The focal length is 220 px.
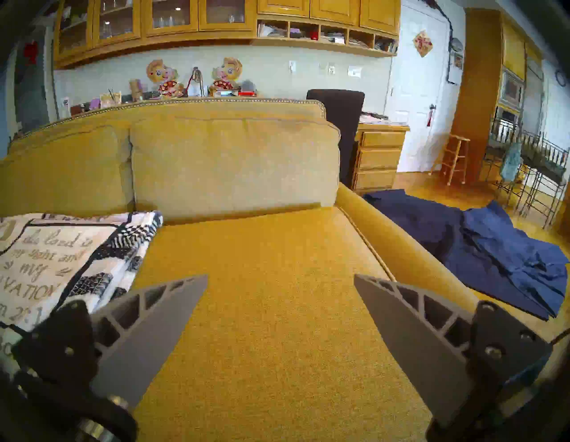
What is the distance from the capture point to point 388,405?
0.189 metres

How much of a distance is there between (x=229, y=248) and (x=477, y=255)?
184.8 cm

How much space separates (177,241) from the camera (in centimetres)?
43.9

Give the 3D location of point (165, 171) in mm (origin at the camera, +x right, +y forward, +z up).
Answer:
(-316, 572, 130)

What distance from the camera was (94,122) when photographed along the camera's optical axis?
65.6 centimetres

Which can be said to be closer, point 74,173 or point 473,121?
point 74,173

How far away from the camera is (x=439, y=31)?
76.87 inches

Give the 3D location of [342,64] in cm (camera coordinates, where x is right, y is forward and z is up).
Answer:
(62.4, 202.8, 156.9)

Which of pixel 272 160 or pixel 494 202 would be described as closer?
pixel 272 160

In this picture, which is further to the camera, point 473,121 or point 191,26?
point 473,121

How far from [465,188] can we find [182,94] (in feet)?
11.211

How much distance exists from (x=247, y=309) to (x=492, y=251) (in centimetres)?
199.5

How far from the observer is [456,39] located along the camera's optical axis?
2012 millimetres

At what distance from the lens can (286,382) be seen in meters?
0.218

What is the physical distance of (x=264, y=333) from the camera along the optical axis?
0.881ft

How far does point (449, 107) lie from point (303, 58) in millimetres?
2127

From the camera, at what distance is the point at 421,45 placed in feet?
6.692
